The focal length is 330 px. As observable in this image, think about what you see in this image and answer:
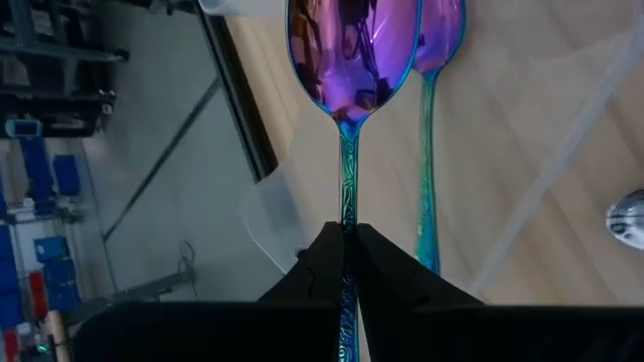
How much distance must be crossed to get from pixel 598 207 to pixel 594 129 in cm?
3.7

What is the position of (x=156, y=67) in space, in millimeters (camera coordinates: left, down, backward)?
(1304, -904, -2513)

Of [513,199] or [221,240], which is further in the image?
[221,240]

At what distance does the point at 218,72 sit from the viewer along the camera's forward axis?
1.078 ft

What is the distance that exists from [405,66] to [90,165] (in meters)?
5.164

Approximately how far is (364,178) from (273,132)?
0.366 ft

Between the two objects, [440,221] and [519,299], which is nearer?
[519,299]

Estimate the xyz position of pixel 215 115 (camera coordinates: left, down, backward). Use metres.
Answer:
(0.660, -0.420, -1.980)

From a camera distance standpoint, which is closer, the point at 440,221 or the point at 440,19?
the point at 440,19

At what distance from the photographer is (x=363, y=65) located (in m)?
0.101

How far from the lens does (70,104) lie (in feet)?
10.285

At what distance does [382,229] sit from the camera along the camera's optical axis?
0.237 metres

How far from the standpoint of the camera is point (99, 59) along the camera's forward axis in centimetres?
285.9

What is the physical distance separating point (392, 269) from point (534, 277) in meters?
0.145

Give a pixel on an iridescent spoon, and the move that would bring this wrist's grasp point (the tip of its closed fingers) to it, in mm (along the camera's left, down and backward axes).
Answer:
[351,49], offset (2, -60, 11)

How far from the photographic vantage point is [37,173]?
4.072 meters

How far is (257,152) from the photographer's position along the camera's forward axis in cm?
30.1

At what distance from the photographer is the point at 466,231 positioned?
196 millimetres
